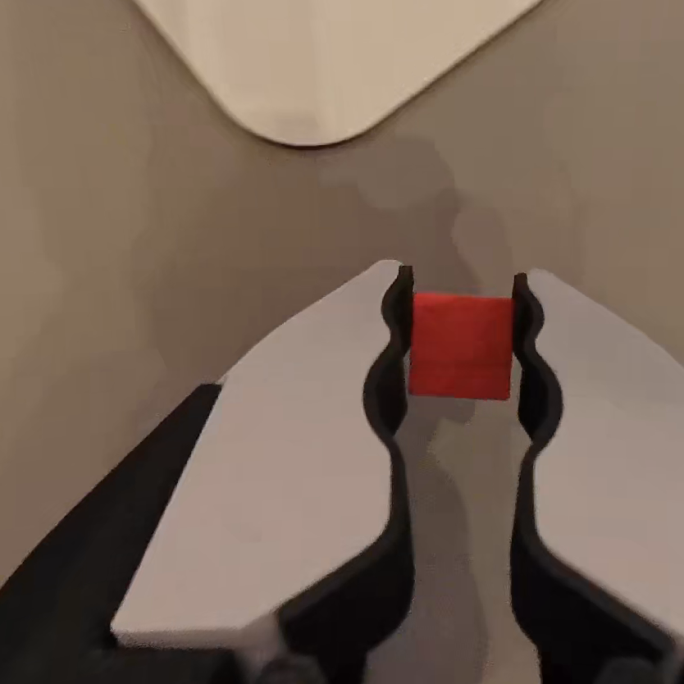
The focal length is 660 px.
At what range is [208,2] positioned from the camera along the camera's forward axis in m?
0.200

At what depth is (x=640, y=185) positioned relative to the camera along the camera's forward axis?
0.173m

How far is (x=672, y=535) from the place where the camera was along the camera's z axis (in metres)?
0.069

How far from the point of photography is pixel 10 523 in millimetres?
193

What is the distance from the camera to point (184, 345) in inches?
7.53

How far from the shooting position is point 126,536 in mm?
79

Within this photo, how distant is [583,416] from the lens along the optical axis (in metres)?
0.086

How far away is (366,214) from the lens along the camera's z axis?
187mm
